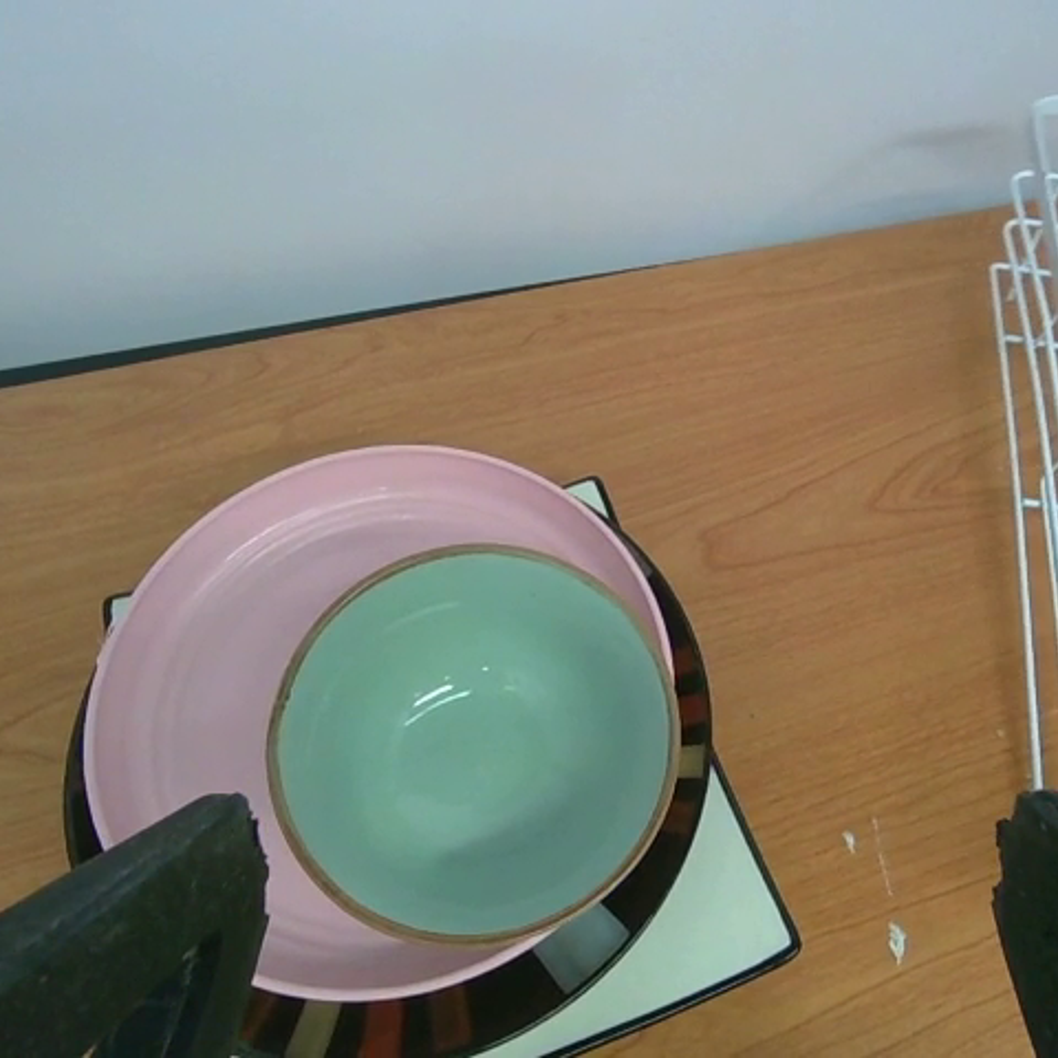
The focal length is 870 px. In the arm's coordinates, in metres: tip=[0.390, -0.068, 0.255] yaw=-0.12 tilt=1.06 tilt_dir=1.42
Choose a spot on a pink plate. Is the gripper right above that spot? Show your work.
Pink plate: at (192, 662)
Spot straight below the gripper: (582, 1054)
Error right in the image ≈ -0.147 m
Error up in the image ≈ 0.117 m
Image right, in the arm's axes = (cos(yaw), sin(yaw)) = (cos(-0.12), sin(-0.12)) = (0.993, -0.120)
Image up, in the arm's axes = (-sin(yaw), cos(yaw)) = (0.120, 0.993)
Move = error right × image right + error up × image up = -0.147 × (0.993, -0.120) + 0.117 × (0.120, 0.993) = (-0.132, 0.134) m
Goal = tip + move = (0.390, -0.068) + (-0.132, 0.134) = (0.258, 0.066) m
Distance to move = √((-0.132)² + 0.134²) = 0.188 m
Lined up (within 0.02 m)? 0.188 ≥ 0.02, so no
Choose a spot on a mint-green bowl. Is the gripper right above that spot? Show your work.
Mint-green bowl: at (477, 721)
Spot straight below the gripper: (582, 1054)
Error right in the image ≈ -0.039 m
Error up in the image ≈ 0.091 m
Image right, in the arm's axes = (cos(yaw), sin(yaw)) = (cos(-0.12), sin(-0.12)) = (0.993, -0.120)
Image up, in the arm's axes = (-sin(yaw), cos(yaw)) = (0.120, 0.993)
Move = error right × image right + error up × image up = -0.039 × (0.993, -0.120) + 0.091 × (0.120, 0.993) = (-0.028, 0.095) m
Goal = tip + move = (0.390, -0.068) + (-0.028, 0.095) = (0.362, 0.027) m
Distance to move = √((-0.028)² + 0.095²) = 0.099 m
Lined up (within 0.02 m)? 0.099 ≥ 0.02, so no
